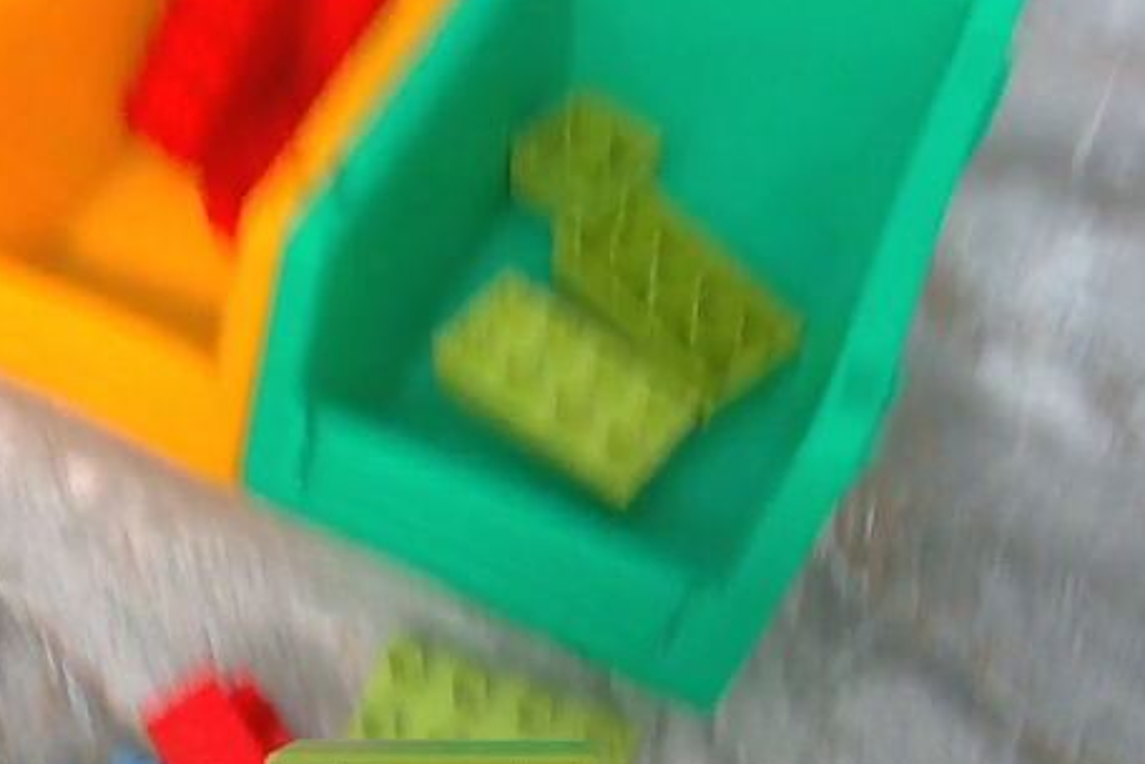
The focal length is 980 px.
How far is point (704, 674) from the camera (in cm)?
20.3
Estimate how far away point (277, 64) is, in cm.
29.4
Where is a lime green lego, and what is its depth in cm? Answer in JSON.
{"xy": [526, 360], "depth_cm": 25.1}
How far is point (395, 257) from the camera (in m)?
0.237
